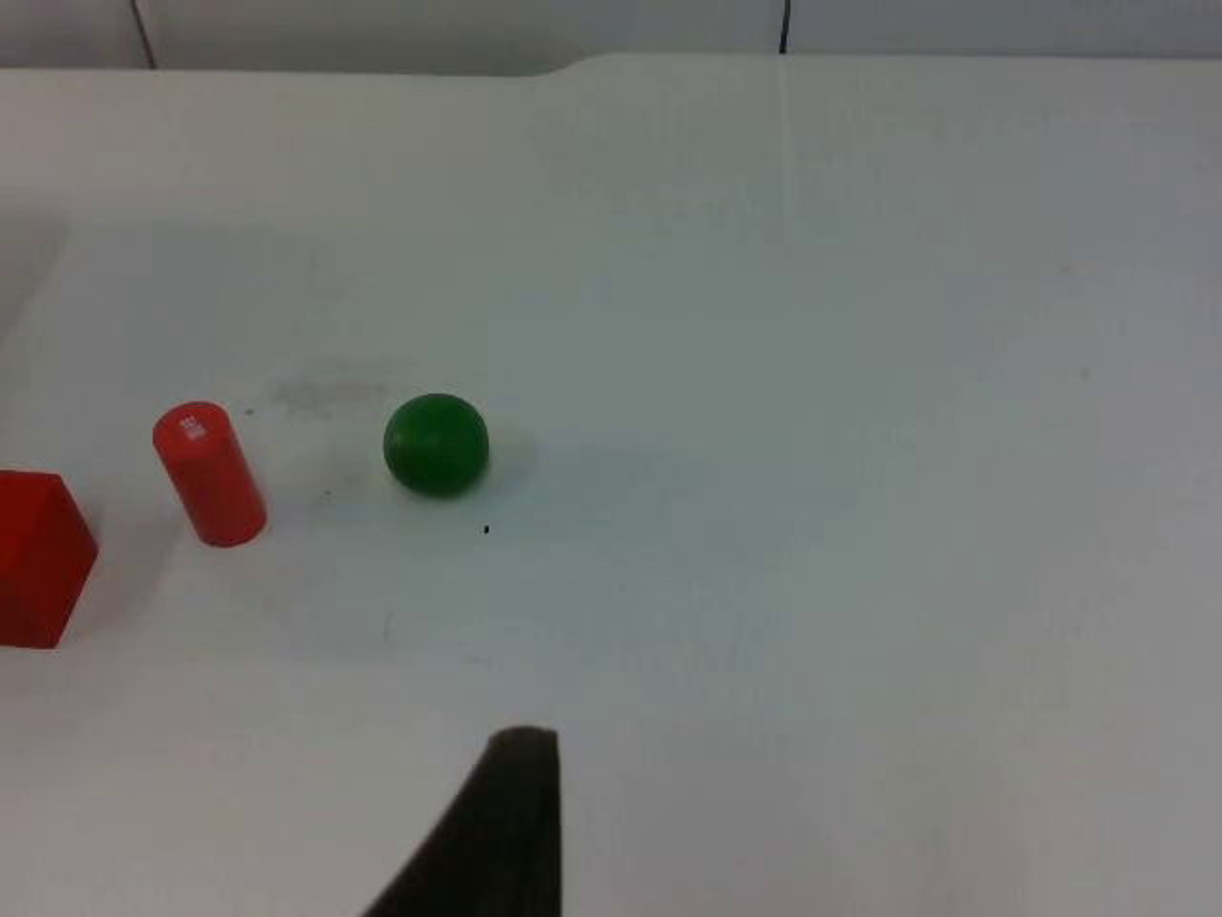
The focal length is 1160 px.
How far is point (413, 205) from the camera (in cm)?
63.5
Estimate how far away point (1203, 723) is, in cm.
43.1
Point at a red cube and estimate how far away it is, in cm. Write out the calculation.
Position in the image: (37, 556)
Edges: (49, 474), (49, 648)
Span in the image = 648 - 474 = 174 px
Real span: about 6.7 cm
Distance from the camera = focal length * real span / span in the image = 1160 * 6.7 / 174 = 44.7 cm
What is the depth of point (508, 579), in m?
0.472
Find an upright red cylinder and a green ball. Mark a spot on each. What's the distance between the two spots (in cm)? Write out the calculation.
Upright red cylinder: pixel (209, 474), depth: about 44.6 cm
Green ball: pixel (434, 442), depth: about 47.5 cm
Offset across the image: about 8.2 cm
Depth offset = 47.5 - 44.6 = 2.9 cm
Distance = sqrt(offset across the image^2 + depth offset^2) = sqrt(8.2^2 + 2.9^2) = 8.7 cm
